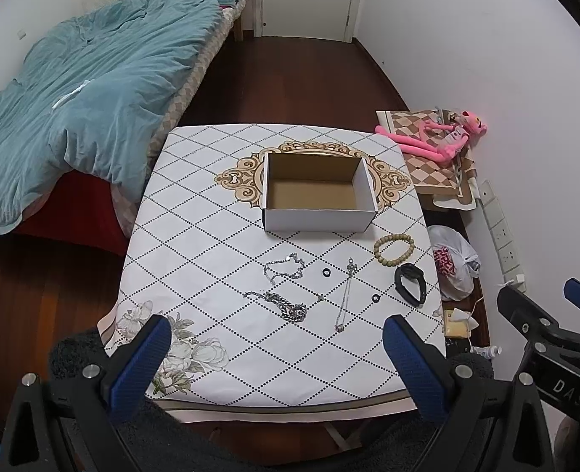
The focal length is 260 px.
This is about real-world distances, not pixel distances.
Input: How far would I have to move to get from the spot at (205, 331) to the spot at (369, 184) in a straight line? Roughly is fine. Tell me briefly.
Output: approx 35 centimeters
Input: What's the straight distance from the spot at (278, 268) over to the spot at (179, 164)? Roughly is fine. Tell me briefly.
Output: Close to 31 centimeters.
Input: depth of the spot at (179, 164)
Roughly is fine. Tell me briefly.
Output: Estimated at 50 centimeters.
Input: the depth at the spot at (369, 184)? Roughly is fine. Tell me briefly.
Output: Somewhere near 42 centimeters.
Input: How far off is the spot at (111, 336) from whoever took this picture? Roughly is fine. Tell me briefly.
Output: Roughly 33 centimeters from the viewpoint.
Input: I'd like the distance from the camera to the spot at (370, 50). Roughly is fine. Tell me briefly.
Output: 167 centimeters or so.
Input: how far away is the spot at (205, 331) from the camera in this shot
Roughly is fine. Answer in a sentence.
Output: I'd say 35 centimeters.
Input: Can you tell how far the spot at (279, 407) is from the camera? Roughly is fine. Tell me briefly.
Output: Roughly 31 centimeters from the viewpoint.
